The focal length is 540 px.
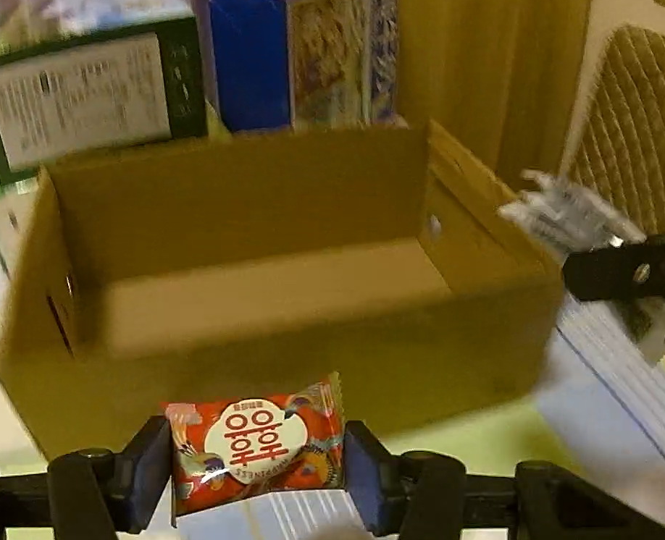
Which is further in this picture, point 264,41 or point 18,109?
point 264,41

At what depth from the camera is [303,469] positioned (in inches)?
5.70

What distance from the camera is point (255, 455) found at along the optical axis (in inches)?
5.59

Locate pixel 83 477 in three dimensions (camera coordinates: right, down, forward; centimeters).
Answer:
(-4.4, 3.7, 8.4)

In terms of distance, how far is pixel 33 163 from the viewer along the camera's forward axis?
417 millimetres

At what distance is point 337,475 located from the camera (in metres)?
0.15

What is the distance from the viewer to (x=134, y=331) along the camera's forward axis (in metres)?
0.42

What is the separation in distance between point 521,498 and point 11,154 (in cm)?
46.5

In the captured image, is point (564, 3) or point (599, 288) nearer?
point (599, 288)

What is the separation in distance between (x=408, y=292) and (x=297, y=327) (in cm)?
23.6

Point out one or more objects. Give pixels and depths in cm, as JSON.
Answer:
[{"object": "green carton", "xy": [92, 94], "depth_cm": 40.7}, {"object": "blue carton", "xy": [308, 49], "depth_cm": 51.1}, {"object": "red snack packet", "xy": [256, 451], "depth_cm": 14.3}, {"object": "open cardboard box", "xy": [273, 339], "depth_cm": 25.8}]

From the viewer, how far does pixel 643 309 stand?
0.17m

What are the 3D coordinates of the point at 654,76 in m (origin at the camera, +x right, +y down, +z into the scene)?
(0.548, -0.327, 0.750)

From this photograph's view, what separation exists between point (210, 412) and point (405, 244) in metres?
0.40

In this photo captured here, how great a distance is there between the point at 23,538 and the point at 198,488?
231mm

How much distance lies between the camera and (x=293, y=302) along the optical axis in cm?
45.8

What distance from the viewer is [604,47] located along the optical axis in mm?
822

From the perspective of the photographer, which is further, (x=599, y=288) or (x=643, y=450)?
(x=643, y=450)
